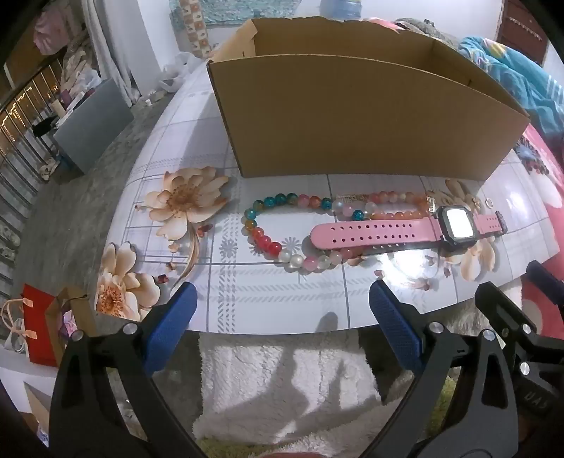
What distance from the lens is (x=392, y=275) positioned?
0.147 metres

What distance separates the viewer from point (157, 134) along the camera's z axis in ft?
0.814

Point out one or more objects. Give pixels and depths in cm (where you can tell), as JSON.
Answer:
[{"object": "pink-strapped watch", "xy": [373, 236], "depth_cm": 15.1}, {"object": "open cardboard box", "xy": [352, 123], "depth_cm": 14.5}, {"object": "red gift bag", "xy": [38, 323]}, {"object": "multicoloured bead bracelet", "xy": [271, 246]}, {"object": "small ring", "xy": [489, 202]}, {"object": "grey box", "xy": [92, 123]}]

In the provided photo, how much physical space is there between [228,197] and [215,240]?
42 mm

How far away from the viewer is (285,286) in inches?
5.89

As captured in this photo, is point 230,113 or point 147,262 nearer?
point 230,113

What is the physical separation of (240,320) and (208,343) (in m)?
0.031

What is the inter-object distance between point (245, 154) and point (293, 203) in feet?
0.189

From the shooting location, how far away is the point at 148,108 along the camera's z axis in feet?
3.948

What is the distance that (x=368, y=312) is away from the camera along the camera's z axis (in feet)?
0.446

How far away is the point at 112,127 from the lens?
101.3 cm

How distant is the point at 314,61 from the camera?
10.5 cm

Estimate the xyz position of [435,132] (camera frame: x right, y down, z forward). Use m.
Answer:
(0.134, -0.081, 0.143)

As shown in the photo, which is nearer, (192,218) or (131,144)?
(192,218)

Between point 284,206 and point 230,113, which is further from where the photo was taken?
point 284,206

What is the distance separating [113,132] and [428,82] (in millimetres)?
1651

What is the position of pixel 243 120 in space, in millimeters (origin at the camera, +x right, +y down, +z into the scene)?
(-29, -74, 141)

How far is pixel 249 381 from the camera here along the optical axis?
120mm
